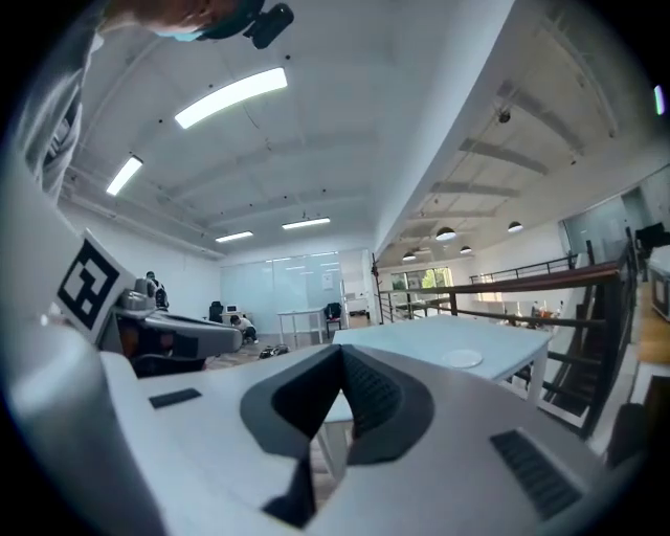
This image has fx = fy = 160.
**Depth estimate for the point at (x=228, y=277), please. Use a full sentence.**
The range from the camera to the point at (x=228, y=277) is 16.3 feet.

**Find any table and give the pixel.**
(x=418, y=341)

